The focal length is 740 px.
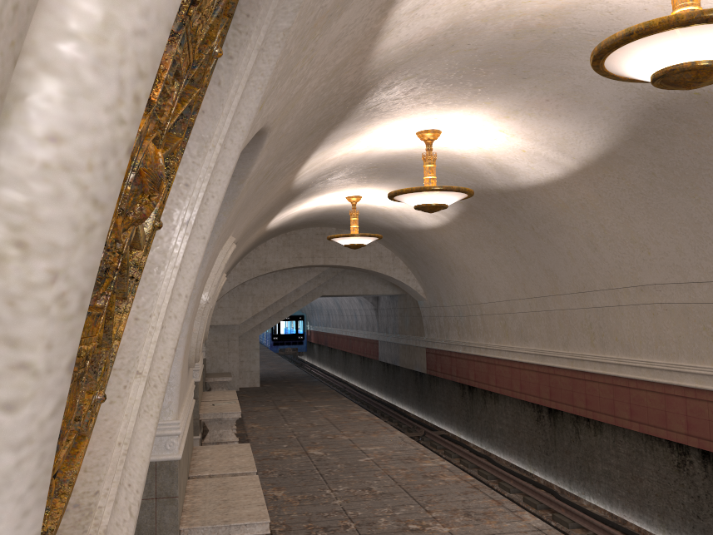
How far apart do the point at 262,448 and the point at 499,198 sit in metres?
5.00

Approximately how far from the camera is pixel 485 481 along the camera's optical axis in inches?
503

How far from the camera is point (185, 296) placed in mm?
1324

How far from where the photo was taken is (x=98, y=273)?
751mm

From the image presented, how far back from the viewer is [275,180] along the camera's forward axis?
278 inches

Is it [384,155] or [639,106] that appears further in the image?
[384,155]

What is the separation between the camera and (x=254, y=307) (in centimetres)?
1847

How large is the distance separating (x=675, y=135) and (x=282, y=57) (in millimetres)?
5350

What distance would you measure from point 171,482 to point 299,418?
8772mm

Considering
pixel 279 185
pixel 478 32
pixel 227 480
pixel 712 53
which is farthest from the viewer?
pixel 279 185

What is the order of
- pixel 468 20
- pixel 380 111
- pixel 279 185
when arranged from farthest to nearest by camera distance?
pixel 279 185, pixel 380 111, pixel 468 20

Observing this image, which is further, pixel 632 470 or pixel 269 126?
pixel 632 470

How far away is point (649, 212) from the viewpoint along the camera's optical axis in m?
8.12

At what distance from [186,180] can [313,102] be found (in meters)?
3.45

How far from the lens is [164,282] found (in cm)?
126

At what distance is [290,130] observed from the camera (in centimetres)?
476

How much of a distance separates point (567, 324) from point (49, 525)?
36.1 feet

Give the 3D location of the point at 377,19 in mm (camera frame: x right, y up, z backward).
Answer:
(108, 1282, -3781)

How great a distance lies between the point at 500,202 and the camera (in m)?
10.9

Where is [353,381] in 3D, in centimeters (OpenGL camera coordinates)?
(-13, -462, -3010)

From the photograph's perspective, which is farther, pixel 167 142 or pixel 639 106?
pixel 639 106

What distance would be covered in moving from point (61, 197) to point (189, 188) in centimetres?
100

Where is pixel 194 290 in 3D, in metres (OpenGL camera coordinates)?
(-1.08, -0.15, -4.94)
